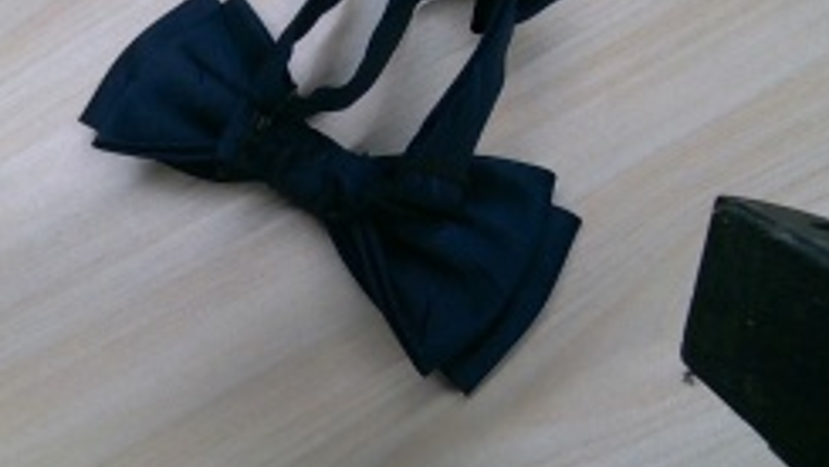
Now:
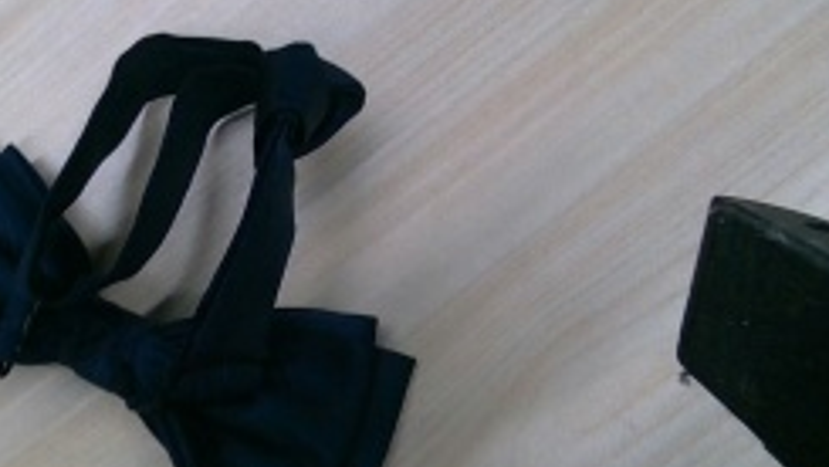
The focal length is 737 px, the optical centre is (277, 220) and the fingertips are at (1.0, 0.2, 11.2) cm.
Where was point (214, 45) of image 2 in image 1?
out of view
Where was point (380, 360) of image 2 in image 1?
[552, 215]
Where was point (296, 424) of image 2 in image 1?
[478, 252]
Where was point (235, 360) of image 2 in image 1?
[443, 179]
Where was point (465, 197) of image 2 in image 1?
[638, 91]
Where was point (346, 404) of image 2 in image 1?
[523, 244]
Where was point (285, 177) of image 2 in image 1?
[505, 38]
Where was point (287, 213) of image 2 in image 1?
[499, 72]
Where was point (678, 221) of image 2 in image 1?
out of view
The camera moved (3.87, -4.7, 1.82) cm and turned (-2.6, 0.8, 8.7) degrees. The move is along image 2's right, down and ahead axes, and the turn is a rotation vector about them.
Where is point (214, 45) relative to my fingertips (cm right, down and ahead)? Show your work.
Match in image 1: out of view, so can't triangulate
Depth by eye ≈ 15.4 cm
Right of the camera = (x − centre x) × depth ÷ focal length = (214 − 277) × 15.4 ÷ 737 = -1.3 cm
Down from the camera = (y − centre y) × depth ÷ focal length = (45 − 220) × 15.4 ÷ 737 = -3.7 cm
Offset = (right, down, depth) − fingertips = (-1.3, -3.7, 15.4) − (1.0, 0.2, 11.2) = (-2.3, -3.9, 4.2) cm
Would closing now pinch that exact spot? no
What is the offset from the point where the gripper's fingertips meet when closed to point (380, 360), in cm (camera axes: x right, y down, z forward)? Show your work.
Match in image 1: (552, 215)
Lens distortion: small
Corrected for the turn = (552, 215) rotated by (2.6, -0.8, -8.7) degrees = (535, 141)
Parallax in y = 141 − 360 = -219 px
Pixels from centre = 141 − 220 = -79 px
Depth = (focal length × move down − pixels from centre × move ahead) ÷ parallax = (737 × (-4.7) − (-79) × 1.82) ÷ (-219) = (-3463.9 − (-143.78)) ÷ (-219) = -3320.12 ÷ (-219) = 15.2 cm
Right of the camera = (x − centre x) × depth ÷ focal length = (380 − 277) × 15.2 ÷ 737 = 2.1 cm
Down from the camera = (y − centre y) × depth ÷ focal length = (360 − 220) × 15.2 ÷ 737 = 2.9 cm
Offset = (right, down, depth) − fingertips = (2.1, 2.9, 15.2) − (1.0, 0.2, 11.2) = (1.1, 2.7, 4.0) cm
Would closing now pinch that exact spot? no
